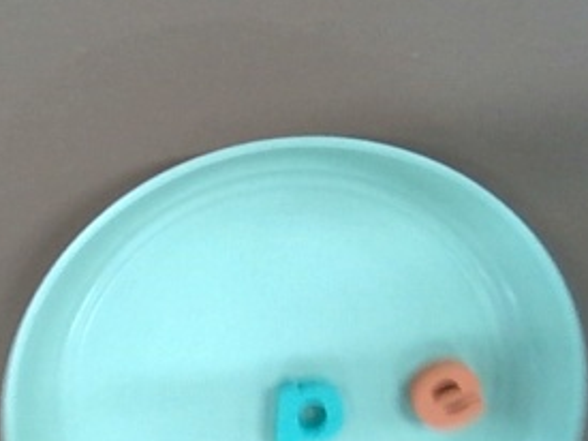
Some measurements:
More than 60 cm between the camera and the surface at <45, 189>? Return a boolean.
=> false
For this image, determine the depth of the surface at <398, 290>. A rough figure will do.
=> Somewhere near 29 cm.
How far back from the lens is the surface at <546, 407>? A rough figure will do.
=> It's about 30 cm away.
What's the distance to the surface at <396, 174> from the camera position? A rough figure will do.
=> Estimated at 27 cm.
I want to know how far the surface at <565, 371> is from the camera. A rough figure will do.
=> Looks like 29 cm.
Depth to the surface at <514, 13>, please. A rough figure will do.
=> The camera is 28 cm from the surface at <514, 13>.
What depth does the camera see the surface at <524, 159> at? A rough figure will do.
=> Around 30 cm.
